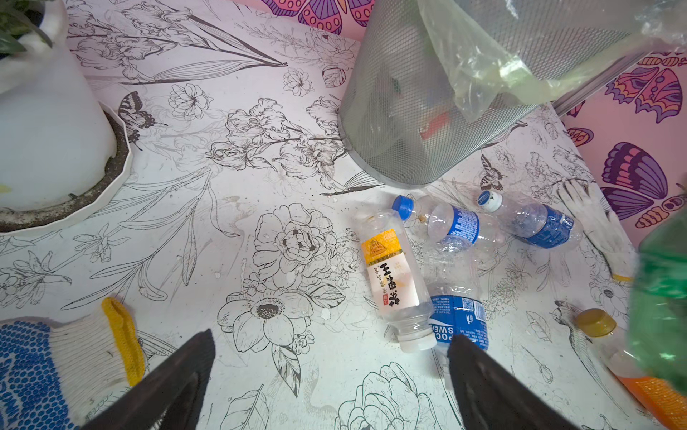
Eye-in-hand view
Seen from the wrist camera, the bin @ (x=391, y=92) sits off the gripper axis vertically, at 7.6 cm up.
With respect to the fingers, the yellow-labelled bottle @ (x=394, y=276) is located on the right.
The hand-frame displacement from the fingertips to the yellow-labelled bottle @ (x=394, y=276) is 7.4 cm right, 10.5 cm down and 15.9 cm forward.
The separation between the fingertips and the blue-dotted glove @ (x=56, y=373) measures 26.0 cm.
